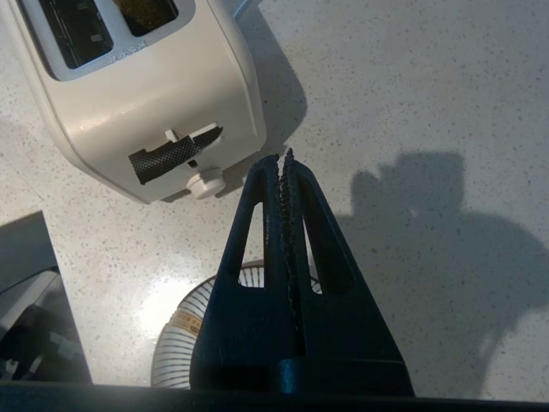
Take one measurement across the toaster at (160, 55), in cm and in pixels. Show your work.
True size ~ 12.2 cm
Edges: (38, 104), (236, 26)
Size in the image = sqrt((236 - 38)**2 + (104 - 26)**2) = 213 px
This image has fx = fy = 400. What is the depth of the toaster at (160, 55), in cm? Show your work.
Distance = focal length * true size / size in the image = 400 * 12.2 / 213 = 22.9 cm
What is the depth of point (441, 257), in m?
0.357
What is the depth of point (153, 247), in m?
0.346
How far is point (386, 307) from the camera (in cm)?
35.4
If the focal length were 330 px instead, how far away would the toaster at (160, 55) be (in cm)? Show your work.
Distance = focal length * true size / size in the image = 330 * 12.2 / 213 = 18.9 cm
